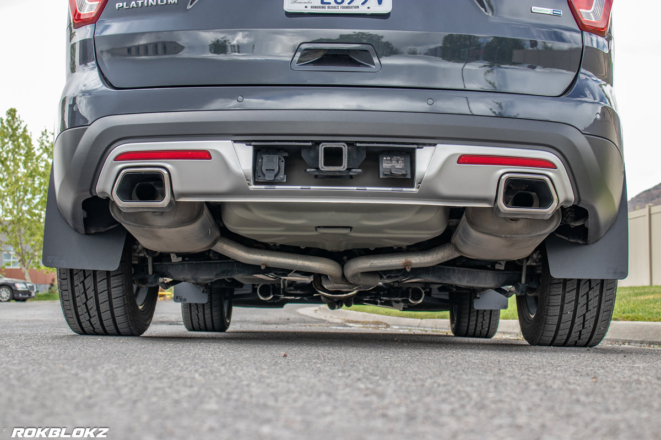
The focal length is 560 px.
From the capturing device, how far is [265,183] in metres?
2.08

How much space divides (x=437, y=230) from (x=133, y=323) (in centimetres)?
163

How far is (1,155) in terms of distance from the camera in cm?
2488

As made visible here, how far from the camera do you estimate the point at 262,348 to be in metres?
2.30

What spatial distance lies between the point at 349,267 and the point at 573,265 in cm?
101

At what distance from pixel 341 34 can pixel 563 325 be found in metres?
1.78

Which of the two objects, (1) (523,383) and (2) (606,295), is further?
(2) (606,295)

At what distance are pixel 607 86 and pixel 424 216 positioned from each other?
888 mm

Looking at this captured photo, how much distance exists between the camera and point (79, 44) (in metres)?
2.24

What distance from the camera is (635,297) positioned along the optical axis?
8.16m

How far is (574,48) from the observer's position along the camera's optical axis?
215 centimetres

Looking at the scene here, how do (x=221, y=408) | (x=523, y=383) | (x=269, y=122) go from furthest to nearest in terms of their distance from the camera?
1. (x=269, y=122)
2. (x=523, y=383)
3. (x=221, y=408)

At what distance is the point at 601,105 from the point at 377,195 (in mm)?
948

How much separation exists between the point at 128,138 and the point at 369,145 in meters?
0.90

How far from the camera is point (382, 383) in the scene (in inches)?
56.8

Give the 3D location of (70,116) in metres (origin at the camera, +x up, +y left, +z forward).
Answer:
(0.41, 1.02, 2.20)

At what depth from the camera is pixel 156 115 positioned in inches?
82.1

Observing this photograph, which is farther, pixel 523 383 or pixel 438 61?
pixel 438 61

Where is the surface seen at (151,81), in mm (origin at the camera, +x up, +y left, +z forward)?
(528, 684, 2129)

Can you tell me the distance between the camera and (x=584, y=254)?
242cm

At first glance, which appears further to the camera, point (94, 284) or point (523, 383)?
point (94, 284)

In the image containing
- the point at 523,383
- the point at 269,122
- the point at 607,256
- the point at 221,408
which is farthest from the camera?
the point at 607,256

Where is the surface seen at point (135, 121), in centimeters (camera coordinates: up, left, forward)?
(37, 73, 209)
